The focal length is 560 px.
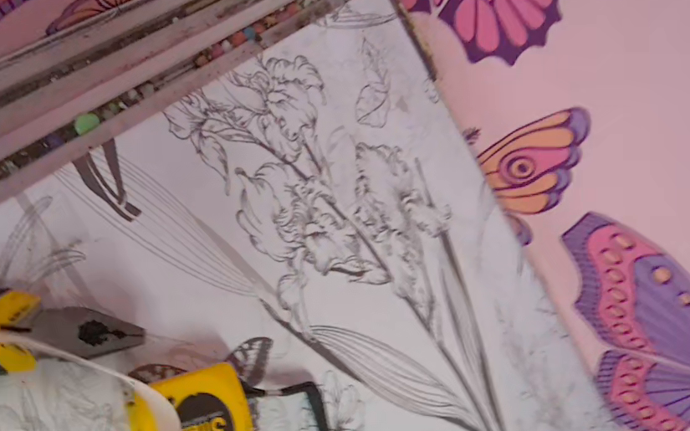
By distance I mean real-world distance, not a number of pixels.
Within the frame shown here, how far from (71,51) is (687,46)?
393 millimetres

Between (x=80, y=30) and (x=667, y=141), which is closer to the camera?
(x=80, y=30)

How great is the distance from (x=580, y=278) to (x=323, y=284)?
0.282 meters

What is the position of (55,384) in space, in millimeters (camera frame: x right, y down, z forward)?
(-132, 71, 230)

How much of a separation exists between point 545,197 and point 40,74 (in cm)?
40.9

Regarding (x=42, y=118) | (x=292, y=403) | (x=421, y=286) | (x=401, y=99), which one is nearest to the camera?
(x=42, y=118)

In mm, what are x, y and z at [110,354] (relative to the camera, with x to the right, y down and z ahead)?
(-109, 60, 242)

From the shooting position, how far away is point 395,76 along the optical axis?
46.5cm

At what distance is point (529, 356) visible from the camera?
0.488 meters

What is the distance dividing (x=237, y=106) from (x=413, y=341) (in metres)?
0.190

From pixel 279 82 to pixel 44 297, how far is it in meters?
0.207

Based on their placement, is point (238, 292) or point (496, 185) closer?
point (238, 292)

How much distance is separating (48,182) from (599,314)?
47.6 cm

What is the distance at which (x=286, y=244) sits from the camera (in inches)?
13.77

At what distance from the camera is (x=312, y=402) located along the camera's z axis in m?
0.327

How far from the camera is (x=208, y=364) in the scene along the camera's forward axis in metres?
0.289

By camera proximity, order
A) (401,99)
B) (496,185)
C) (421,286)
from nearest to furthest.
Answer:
(421,286)
(401,99)
(496,185)

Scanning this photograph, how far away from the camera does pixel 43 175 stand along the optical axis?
25.6 cm

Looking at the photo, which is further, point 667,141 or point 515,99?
point 515,99

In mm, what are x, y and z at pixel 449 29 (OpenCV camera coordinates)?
(76, -136, 512)

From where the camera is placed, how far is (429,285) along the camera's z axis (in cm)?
42.9

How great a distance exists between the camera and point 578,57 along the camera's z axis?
0.475 metres

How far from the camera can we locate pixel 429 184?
0.459 meters
